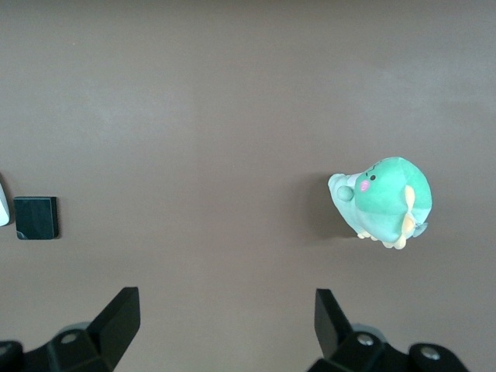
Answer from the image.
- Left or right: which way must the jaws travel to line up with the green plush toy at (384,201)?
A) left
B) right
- B)
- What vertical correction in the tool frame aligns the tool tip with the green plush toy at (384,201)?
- 0.011m up
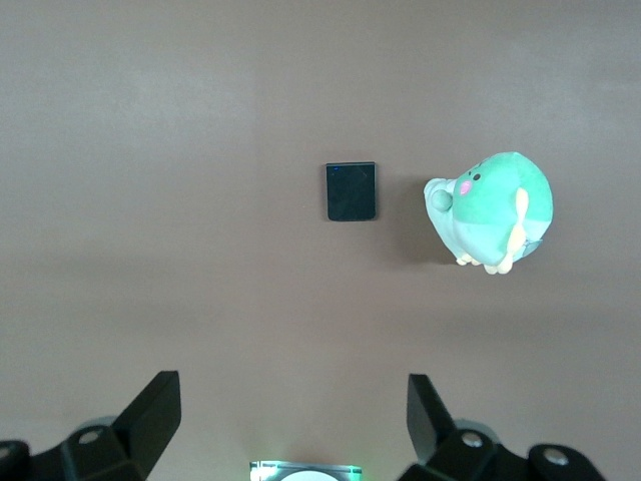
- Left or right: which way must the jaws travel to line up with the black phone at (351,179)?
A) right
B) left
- A)
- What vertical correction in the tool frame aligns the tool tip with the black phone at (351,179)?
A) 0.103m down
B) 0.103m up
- B)
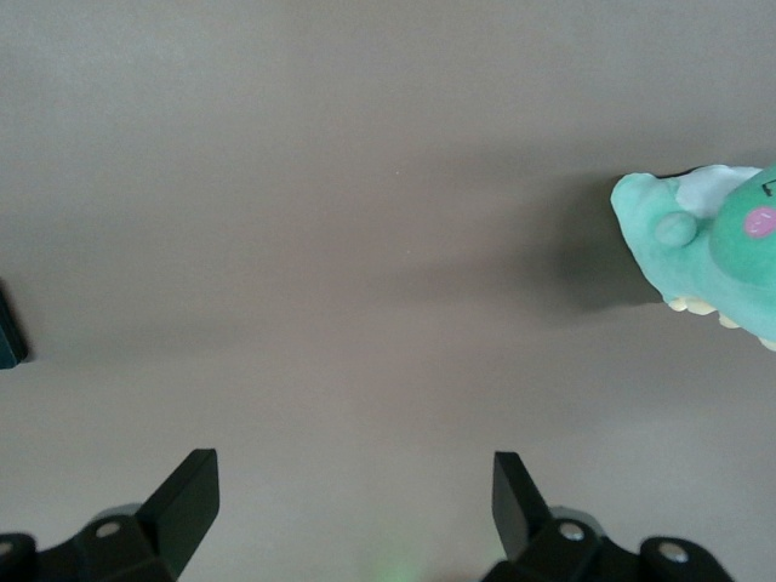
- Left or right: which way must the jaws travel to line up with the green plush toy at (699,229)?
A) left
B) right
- B)
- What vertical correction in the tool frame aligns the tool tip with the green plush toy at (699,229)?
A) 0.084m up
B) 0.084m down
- A)
